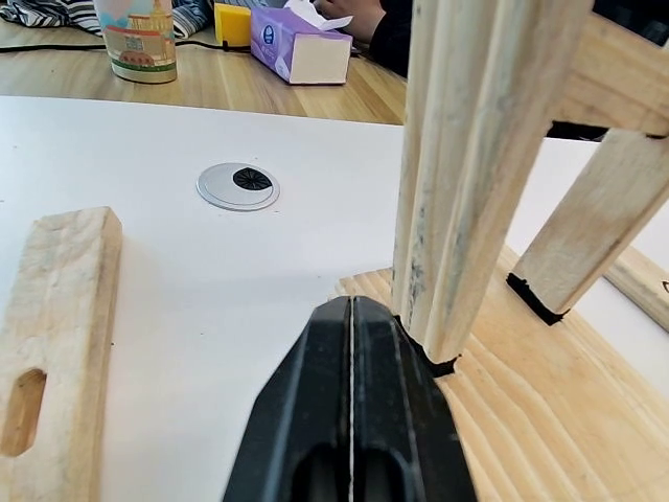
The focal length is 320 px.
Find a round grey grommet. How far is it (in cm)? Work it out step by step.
Pixel: (235, 187)
Opposite edges: (197, 187), (278, 187)
Size in pixels = 278 − 197 = 81 px
True size ≈ 6.0 cm
Depth = focal length × true size ÷ size in pixels = 320 × 6.0 ÷ 81 = 23.7 cm
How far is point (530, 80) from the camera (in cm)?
6.7
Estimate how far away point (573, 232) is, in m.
0.16
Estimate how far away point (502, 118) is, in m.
0.07
